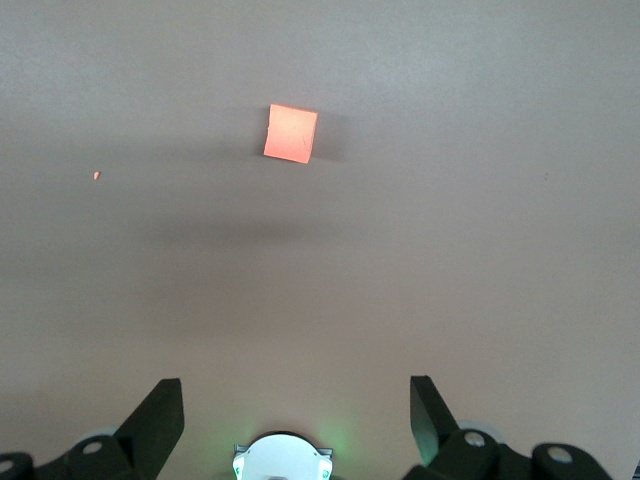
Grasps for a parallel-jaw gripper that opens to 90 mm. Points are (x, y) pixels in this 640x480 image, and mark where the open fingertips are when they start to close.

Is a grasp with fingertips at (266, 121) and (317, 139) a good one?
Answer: Yes

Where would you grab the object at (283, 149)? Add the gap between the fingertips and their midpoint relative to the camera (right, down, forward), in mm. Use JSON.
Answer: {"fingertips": [[263, 127], [321, 138]], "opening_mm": 77, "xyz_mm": [-40, -143, 509]}

